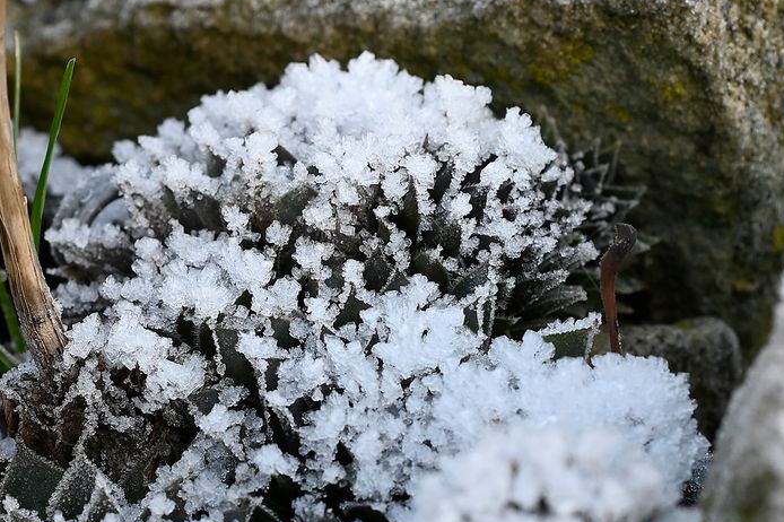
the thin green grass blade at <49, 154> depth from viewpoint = 0.214 metres.
